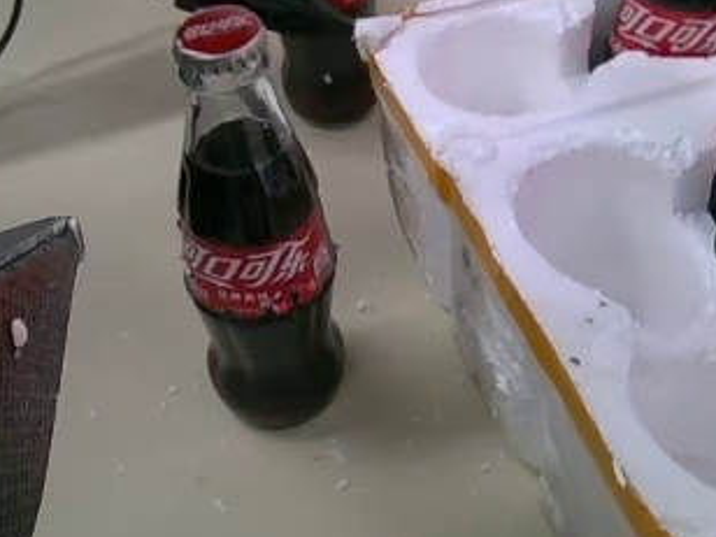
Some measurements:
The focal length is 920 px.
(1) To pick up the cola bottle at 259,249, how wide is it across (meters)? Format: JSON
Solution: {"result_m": 0.048}
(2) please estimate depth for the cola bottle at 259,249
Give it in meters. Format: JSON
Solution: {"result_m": 0.301}
